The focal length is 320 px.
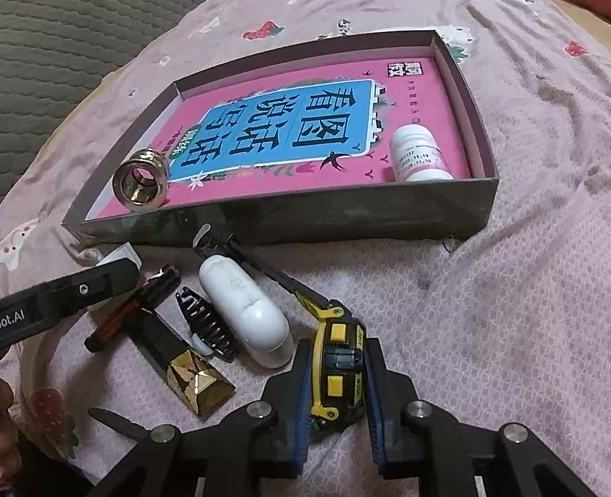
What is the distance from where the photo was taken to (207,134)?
26.4cm

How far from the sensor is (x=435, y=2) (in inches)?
15.08

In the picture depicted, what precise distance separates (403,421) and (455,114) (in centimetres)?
19.8

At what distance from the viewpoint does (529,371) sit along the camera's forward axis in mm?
99

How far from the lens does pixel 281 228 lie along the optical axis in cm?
16.1

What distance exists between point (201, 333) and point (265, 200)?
0.07 m

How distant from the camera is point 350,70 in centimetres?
26.8

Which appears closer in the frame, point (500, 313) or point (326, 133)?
point (500, 313)

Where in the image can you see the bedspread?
[576,292]

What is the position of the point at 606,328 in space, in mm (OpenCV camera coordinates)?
(135, 34, 91)

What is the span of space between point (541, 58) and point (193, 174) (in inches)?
14.51

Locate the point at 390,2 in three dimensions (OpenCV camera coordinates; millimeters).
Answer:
(128, -423, 406)

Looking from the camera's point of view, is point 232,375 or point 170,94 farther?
point 170,94

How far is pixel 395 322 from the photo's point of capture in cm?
13.7

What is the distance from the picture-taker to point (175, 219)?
0.17 meters

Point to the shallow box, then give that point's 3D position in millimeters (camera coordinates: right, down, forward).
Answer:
[292, 215], at (-6, -16, 150)

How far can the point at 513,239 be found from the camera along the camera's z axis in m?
0.13

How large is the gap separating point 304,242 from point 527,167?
14.4 cm

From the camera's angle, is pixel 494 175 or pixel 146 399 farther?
pixel 146 399
